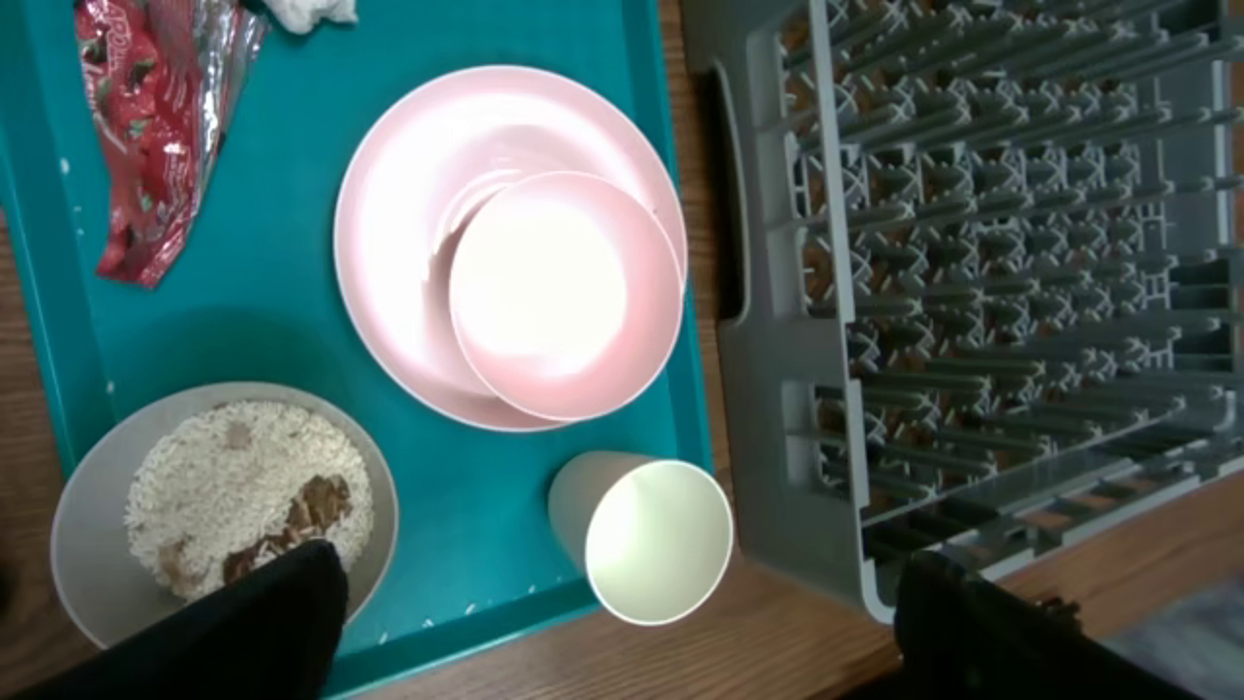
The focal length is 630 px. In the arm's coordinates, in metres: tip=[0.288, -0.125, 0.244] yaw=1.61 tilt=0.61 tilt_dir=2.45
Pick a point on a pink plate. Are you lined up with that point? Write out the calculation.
Pink plate: at (498, 125)
Where the gripper would land if it went straight down: (414, 410)
Offset right in the image ≈ 0.040 m
Offset up in the image ≈ 0.147 m
Image right, in the arm's axes = (cos(yaw), sin(yaw)) = (cos(1.61), sin(1.61)) = (-0.039, 0.999)
Image up, in the arm's axes = (-sin(yaw), cos(yaw)) = (-0.999, -0.039)
Move = offset right · image right + offset up · image up = 0.040 · (-0.039, 0.999) + 0.147 · (-0.999, -0.039) = (-0.148, 0.034) m
New position = tip + move = (0.288, -0.125) + (-0.148, 0.034) = (0.140, -0.091) m
Distance to move = √((-0.148)² + 0.034²) = 0.152 m
Lined up (within 0.02 m)? 0.152 ≥ 0.02, so no
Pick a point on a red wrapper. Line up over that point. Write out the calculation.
Red wrapper: at (166, 49)
Where the gripper would land if it went straight down: (414, 410)
Offset right in the image ≈ -0.102 m
Offset up in the image ≈ 0.155 m
Image right, in the arm's axes = (cos(yaw), sin(yaw)) = (cos(1.61), sin(1.61)) = (-0.039, 0.999)
Image up, in the arm's axes = (-sin(yaw), cos(yaw)) = (-0.999, -0.039)
Move = offset right · image right + offset up · image up = -0.102 · (-0.039, 0.999) + 0.155 · (-0.999, -0.039) = (-0.151, -0.108) m
New position = tip + move = (0.288, -0.125) + (-0.151, -0.108) = (0.137, -0.233) m
Distance to move = √((-0.151)² + (-0.108)²) = 0.186 m
Lined up already (within 0.02 m)? 0.186 ≥ 0.02, so no
